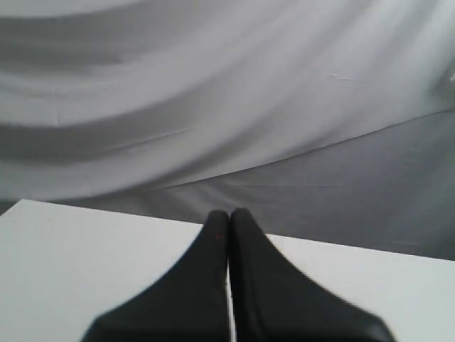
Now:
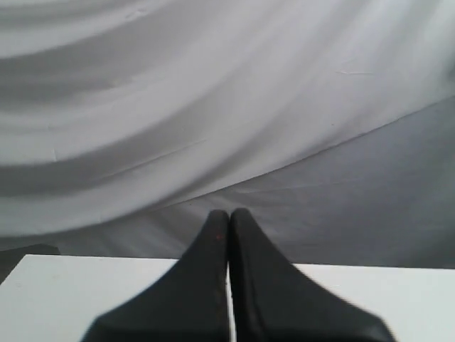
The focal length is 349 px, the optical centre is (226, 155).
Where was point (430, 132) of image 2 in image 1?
[413, 145]
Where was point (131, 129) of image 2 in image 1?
[132, 106]
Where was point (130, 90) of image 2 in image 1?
[136, 68]
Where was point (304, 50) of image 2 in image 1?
[304, 51]
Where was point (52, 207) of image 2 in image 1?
[43, 176]
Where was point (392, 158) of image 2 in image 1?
[375, 166]
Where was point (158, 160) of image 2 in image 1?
[153, 141]
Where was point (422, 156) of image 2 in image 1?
[404, 167]
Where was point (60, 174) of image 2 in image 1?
[56, 143]
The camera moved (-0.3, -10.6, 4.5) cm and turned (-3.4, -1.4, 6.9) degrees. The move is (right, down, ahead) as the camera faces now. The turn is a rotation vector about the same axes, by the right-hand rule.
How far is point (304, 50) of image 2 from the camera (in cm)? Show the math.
Match in image 1: (304, 51)
Lens distortion: small
Without the rotation = (304, 51) rotated by (3.4, 1.4, -6.9) degrees = (300, 18)
Shift in y = 18 − 50 = -32 px
Pixels from centre = 18 − 155 = -137 px
Depth = (focal length × move down − pixels from centre × move ahead) / shift = (349 × (-10.6) − (-137) × 4.5) / (-32) = (-3699.4 − (-616.5)) / (-32) = -3082.9 / (-32) = 96.3 cm
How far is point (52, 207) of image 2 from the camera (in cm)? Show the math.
Match in image 1: (43, 176)
Lens distortion: small
Without the rotation = (43, 176) rotated by (3.4, 1.4, -6.9) degrees = (57, 176)
Shift in y = 176 − 207 = -31 px
Pixels from centre = 176 − 155 = 21 px
Depth = (focal length × move down − pixels from centre × move ahead) / shift = (349 × (-10.6) − 21 × 4.5) / (-31) = (-3699.4 − 94.5) / (-31) = -3793.9 / (-31) = 122.4 cm
